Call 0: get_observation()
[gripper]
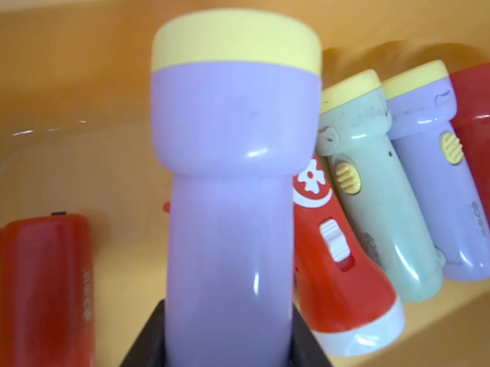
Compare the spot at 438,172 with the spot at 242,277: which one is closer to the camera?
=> The spot at 242,277.
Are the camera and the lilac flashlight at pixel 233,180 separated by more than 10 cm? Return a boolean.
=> False
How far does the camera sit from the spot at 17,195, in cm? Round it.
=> Approx. 13 cm.
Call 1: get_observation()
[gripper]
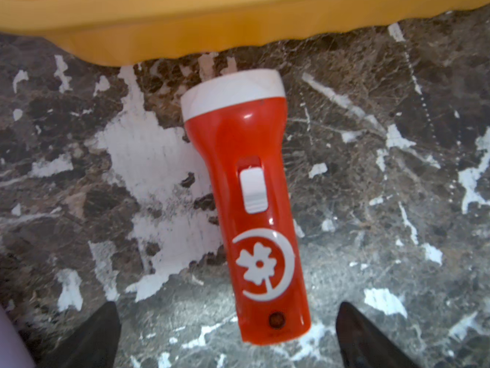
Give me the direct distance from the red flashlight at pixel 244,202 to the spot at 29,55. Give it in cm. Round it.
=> Approx. 14 cm.
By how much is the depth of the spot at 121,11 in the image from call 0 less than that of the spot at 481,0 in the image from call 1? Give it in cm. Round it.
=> 3 cm.
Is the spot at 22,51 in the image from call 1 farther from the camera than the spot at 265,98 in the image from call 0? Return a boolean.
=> True
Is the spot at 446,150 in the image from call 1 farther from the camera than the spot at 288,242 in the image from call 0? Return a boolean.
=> True
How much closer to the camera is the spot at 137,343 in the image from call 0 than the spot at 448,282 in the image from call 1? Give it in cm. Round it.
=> 8 cm.
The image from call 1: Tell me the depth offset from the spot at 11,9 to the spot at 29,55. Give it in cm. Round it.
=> Approx. 7 cm.
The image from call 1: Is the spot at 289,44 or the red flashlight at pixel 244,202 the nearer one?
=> The red flashlight at pixel 244,202.
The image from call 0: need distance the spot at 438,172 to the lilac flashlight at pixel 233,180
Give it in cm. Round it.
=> Approx. 14 cm.
